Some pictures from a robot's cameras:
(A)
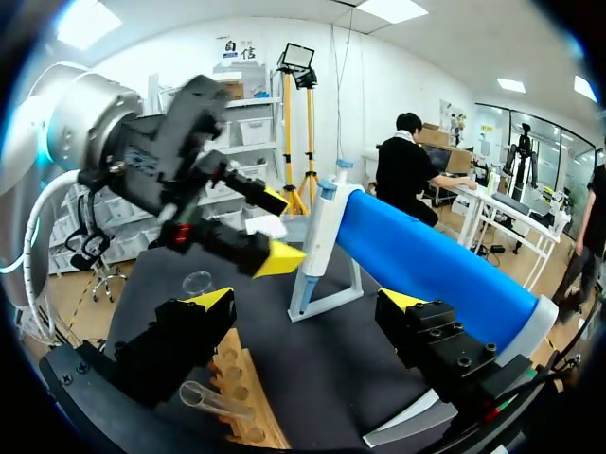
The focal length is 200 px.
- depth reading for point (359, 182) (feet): 9
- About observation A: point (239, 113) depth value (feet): 6
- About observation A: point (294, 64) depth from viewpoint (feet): 4
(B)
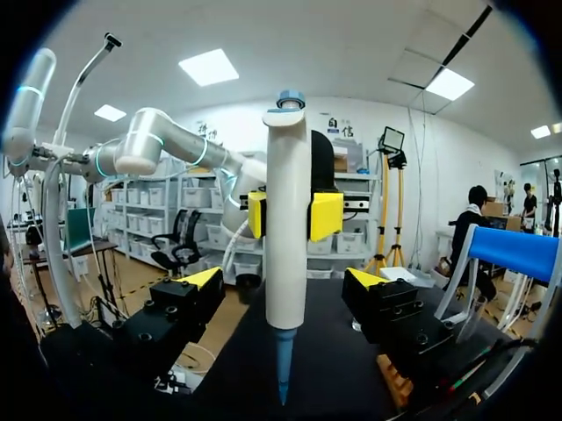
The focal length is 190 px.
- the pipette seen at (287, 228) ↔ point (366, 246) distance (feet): 7
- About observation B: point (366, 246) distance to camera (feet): 7
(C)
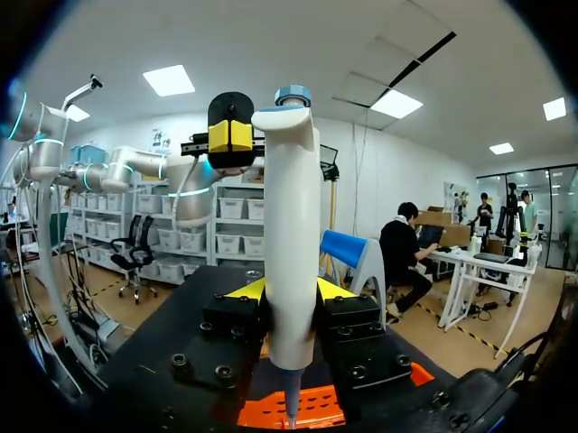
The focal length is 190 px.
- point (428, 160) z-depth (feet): 11
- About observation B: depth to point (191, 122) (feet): 9
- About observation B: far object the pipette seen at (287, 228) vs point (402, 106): point (402, 106)
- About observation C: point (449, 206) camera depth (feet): 11
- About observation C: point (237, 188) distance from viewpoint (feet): 8
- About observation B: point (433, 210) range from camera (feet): 7
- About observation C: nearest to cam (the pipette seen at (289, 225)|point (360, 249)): pipette seen at (289, 225)
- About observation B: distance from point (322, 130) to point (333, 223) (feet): 8
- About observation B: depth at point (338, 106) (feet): 8
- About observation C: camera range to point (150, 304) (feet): 5
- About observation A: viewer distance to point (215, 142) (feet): 5
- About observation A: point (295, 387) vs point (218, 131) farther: point (295, 387)
